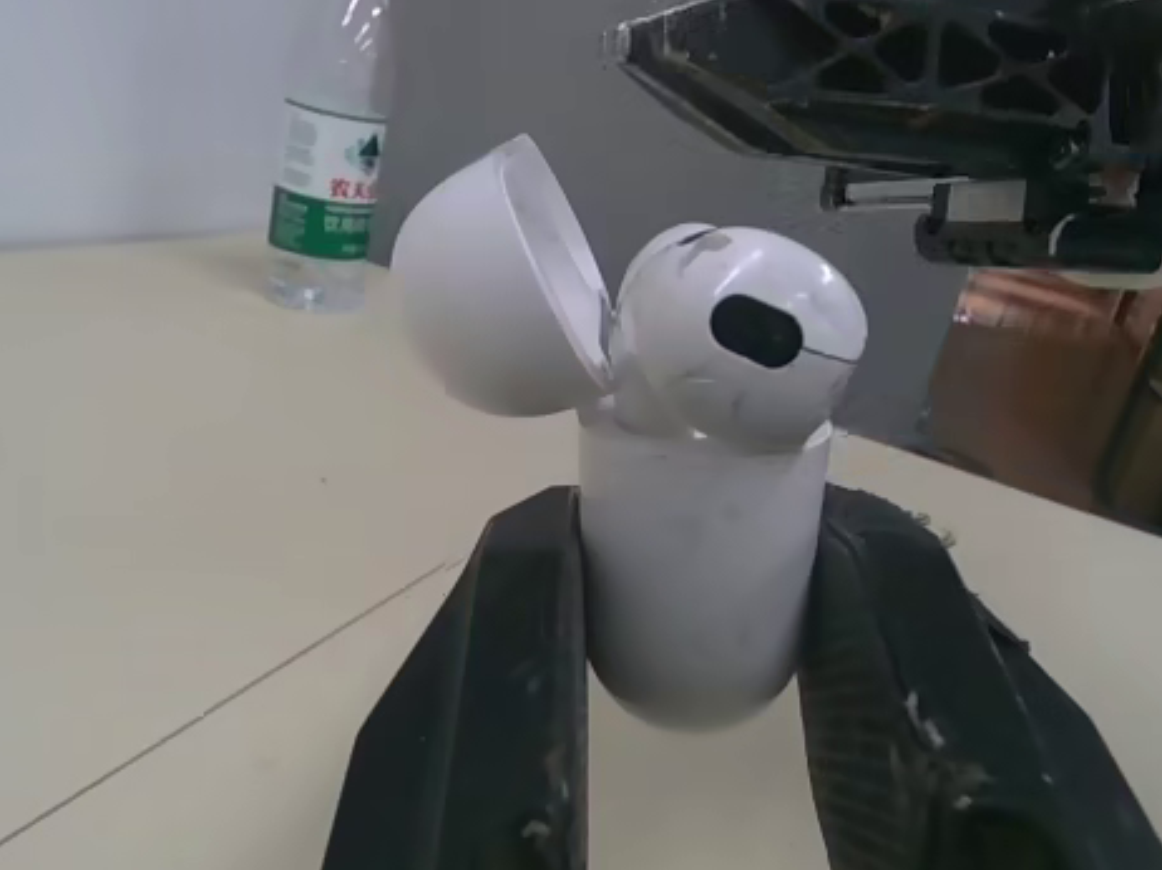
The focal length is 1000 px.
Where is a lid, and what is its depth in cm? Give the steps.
Location: (494, 287)
Endpoints: (445, 181), (560, 410)
Size in the image = √((560 − 445)² + (410 − 181)²) = 256 px
Physical size ≈ 2.0 cm
Depth = focal length × physical size / size in the image = 1000 × 2.0 / 256 = 7.8 cm
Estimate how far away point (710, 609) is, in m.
0.079
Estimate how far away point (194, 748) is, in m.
0.260
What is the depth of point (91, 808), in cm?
23.4
